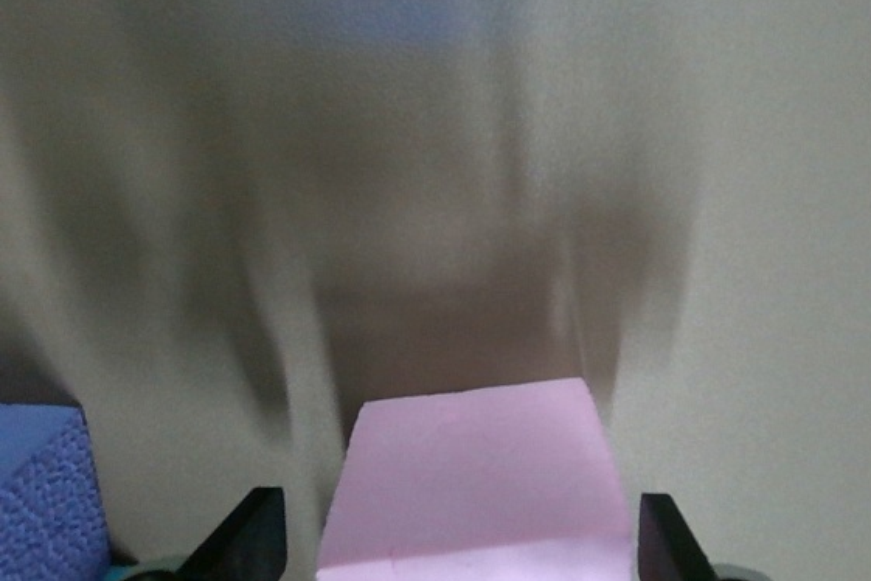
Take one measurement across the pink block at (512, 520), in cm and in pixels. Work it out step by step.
True span: about 6.1 cm
Edges: (328, 520), (629, 520)
Apparent span = 629 - 328 = 301 px
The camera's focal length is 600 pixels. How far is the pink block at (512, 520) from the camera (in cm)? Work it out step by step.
Depth = focal length * true span / apparent span = 600 * 6.1 / 301 = 12.2 cm
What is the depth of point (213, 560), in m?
0.117
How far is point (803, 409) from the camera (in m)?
0.179
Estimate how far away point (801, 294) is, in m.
0.164
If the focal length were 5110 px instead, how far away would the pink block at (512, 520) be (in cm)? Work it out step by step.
Depth = focal length * true span / apparent span = 5110 * 6.1 / 301 = 103.6 cm
